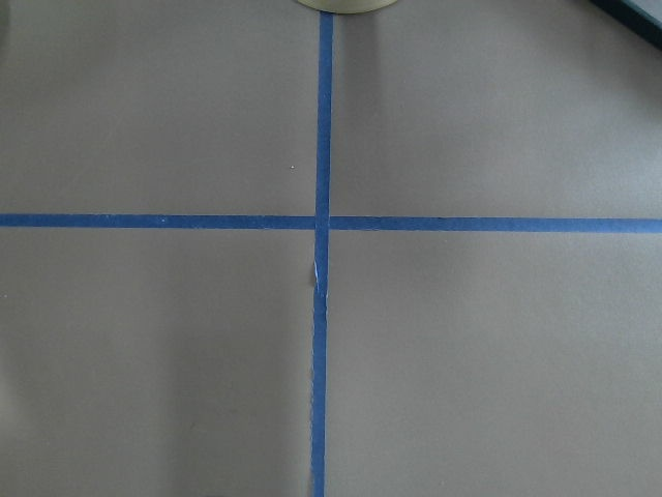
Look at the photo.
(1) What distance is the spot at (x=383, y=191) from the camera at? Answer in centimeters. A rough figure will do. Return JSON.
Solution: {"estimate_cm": 35}
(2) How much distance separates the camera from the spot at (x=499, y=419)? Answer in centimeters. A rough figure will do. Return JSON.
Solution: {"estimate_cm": 35}
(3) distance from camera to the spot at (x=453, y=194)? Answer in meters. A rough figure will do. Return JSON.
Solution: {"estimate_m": 0.35}
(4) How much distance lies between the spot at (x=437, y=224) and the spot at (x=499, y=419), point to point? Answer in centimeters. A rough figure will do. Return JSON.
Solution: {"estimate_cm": 15}
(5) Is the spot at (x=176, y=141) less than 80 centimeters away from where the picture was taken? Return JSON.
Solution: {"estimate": true}
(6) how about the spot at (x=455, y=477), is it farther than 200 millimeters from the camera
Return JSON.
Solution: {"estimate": true}
